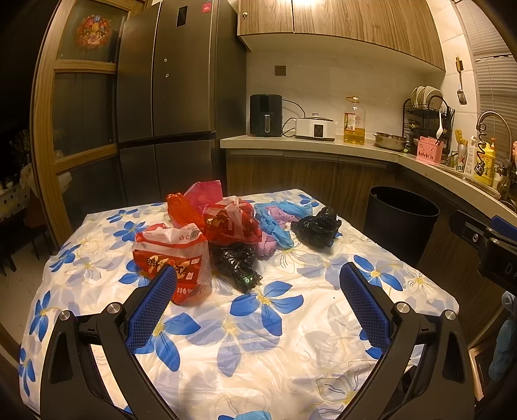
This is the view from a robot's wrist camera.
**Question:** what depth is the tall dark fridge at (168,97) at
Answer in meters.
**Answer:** It's about 0.842 meters away.

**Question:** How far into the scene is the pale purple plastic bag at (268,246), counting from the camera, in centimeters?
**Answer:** 33.7 centimeters, roughly.

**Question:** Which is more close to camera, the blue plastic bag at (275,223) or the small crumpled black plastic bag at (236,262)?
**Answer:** Closer: the small crumpled black plastic bag

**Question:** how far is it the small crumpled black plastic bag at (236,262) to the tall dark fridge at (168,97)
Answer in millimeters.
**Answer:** Somewhere around 973 millimeters.

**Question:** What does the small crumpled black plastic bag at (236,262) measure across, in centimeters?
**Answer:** 6.1 centimeters wide.

